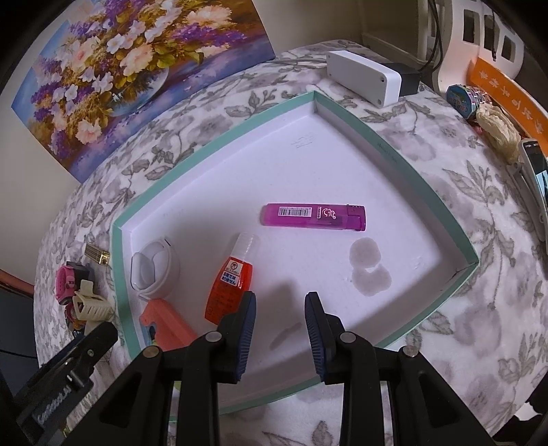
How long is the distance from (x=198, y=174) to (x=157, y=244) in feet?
0.293

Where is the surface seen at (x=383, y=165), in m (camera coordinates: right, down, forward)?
(0.093, -0.067, 0.161)

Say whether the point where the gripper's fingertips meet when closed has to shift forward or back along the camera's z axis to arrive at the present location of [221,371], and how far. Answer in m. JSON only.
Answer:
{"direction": "back", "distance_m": 0.066}

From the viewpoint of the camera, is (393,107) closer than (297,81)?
Yes

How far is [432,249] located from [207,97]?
0.395 meters

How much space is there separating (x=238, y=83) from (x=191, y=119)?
0.343ft

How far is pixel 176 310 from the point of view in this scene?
172mm

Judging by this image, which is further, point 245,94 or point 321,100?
point 245,94

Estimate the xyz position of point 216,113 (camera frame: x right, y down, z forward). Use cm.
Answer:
(-9.0, -19.1, 26.2)

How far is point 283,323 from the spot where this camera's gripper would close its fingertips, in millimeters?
29

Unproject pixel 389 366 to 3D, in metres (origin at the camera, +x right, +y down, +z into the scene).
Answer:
(0.043, 0.048, 0.062)

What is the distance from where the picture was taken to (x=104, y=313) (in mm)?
199

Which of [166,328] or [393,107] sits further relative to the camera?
[393,107]

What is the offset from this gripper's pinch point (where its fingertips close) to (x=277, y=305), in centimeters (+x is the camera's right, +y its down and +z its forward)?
(-0.1, 1.1, 2.3)

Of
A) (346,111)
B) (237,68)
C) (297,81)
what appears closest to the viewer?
(346,111)

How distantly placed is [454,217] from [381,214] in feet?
0.201

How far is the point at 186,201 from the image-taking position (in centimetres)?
21.1

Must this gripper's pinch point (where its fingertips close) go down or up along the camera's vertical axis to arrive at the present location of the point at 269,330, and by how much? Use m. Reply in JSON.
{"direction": "down", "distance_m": 0.030}

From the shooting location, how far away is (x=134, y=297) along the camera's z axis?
0.185 metres

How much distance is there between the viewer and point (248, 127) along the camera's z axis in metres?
0.197

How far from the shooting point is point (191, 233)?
195mm

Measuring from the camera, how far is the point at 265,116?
194 millimetres

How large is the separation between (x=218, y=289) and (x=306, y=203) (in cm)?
9.8

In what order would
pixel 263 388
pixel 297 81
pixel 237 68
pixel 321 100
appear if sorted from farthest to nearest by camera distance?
pixel 237 68
pixel 297 81
pixel 321 100
pixel 263 388

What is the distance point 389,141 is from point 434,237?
0.108m

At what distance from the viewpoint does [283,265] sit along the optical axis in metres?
0.161

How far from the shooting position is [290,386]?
0.128 metres
